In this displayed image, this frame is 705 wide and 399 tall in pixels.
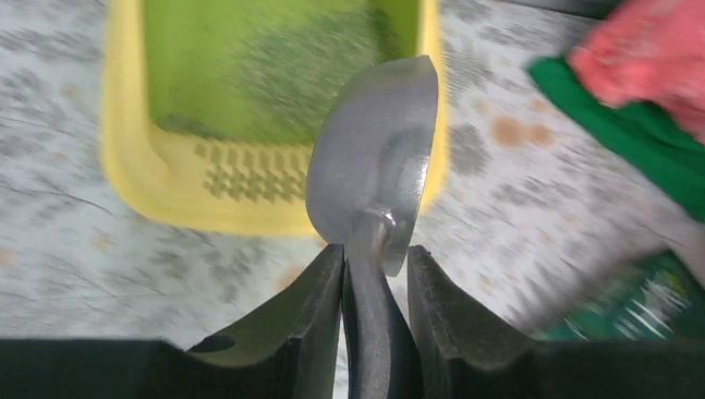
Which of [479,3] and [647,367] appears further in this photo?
[479,3]

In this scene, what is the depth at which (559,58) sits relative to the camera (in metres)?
0.559

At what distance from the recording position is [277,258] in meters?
0.444

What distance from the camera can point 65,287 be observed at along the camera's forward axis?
41.2 cm

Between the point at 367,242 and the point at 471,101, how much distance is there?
0.427 metres

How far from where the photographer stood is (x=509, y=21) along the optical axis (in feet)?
1.862

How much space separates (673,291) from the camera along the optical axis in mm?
432

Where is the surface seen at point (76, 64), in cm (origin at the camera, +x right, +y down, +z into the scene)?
(-26.6, -13.1, 46.7)

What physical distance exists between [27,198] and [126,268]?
0.107m

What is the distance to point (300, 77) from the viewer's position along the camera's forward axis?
0.492 m

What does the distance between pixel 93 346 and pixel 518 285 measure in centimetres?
48.4

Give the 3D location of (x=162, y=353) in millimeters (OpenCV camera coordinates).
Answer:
(-14, 11, 34)

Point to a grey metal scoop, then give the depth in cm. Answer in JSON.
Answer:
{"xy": [377, 145], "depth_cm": 15.8}

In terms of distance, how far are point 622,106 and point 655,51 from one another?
0.091m

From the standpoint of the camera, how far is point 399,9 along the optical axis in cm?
48.5

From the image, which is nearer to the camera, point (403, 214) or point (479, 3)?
point (403, 214)

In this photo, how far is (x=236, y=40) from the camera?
496 millimetres

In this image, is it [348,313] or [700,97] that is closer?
[348,313]
